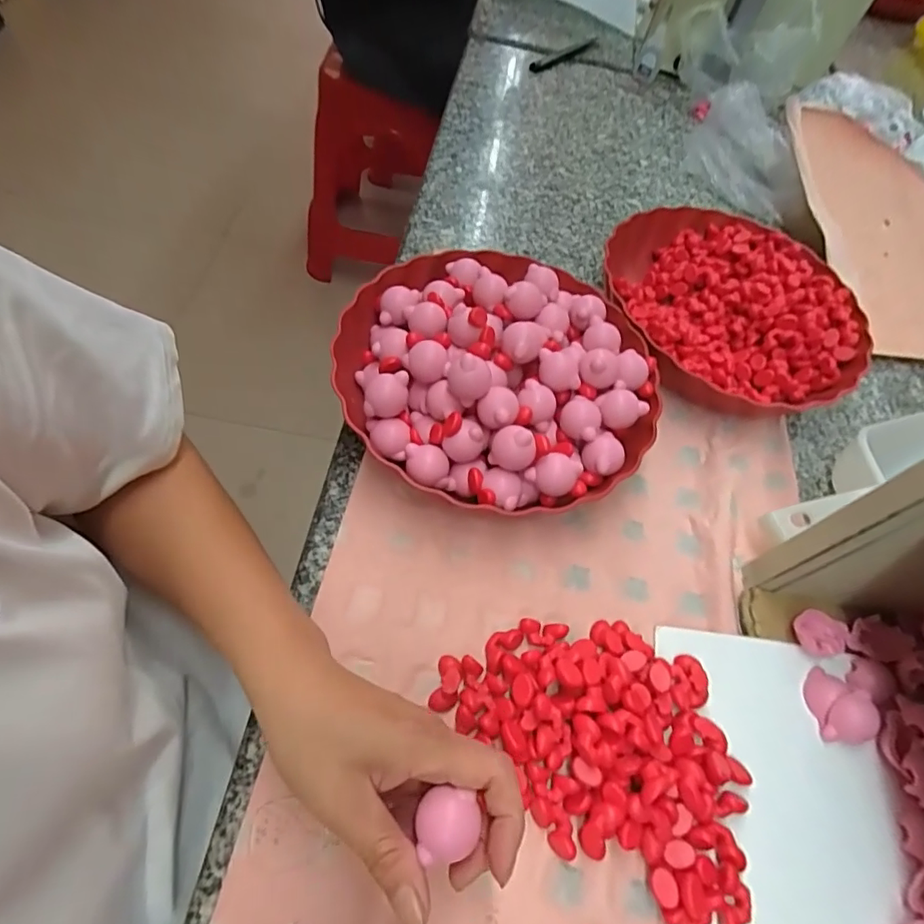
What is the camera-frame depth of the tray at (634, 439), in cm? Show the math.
Opposite edges: (332, 389), (658, 389)
Physical size across the line of sight: about 24.8 cm
Apparent size = 658 - 332 = 326 px
Focal length: about 540 px
Distance = focal length * physical size / apparent size = 540 * 24.8 / 326 = 41.1 cm
